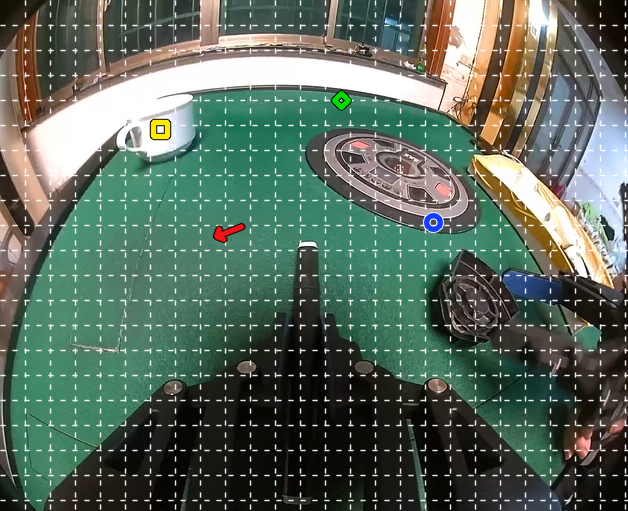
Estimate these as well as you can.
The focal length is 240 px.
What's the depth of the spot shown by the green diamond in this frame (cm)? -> Relative to the camera, the spot shown by the green diamond sits at a depth of 46.0 cm.
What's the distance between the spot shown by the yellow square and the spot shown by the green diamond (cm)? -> The Euclidean distance from the spot shown by the yellow square to the spot shown by the green diamond measures 42.0 cm.
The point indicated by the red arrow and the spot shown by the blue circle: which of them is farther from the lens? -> In terms of distance to the camera, between the point indicated by the red arrow and the spot shown by the blue circle the larger belongs to the spot shown by the blue circle.
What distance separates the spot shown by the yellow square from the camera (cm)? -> The spot shown by the yellow square sits 19.6 cm from the camera.
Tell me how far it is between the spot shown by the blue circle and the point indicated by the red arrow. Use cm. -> A string stretched from the spot shown by the blue circle to the point indicated by the red arrow would measure 18.7 cm.
